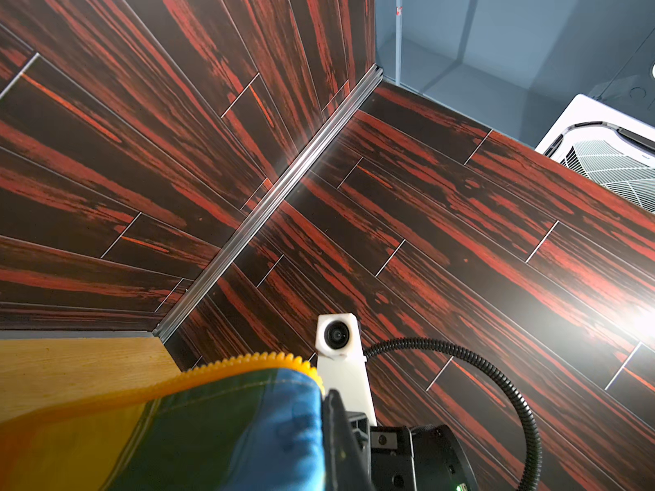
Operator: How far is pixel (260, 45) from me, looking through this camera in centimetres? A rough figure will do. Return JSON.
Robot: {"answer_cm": 51}
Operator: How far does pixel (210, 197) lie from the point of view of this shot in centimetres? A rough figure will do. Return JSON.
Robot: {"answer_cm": 63}
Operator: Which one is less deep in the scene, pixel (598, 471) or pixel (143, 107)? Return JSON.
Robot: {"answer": "pixel (143, 107)"}
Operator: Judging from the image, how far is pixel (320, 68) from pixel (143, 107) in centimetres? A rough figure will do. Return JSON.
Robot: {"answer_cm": 42}
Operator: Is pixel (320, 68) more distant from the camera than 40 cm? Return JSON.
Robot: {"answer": true}
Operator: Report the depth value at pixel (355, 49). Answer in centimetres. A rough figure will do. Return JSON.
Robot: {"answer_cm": 72}
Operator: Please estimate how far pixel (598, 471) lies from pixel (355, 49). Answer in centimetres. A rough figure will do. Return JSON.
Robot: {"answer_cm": 98}
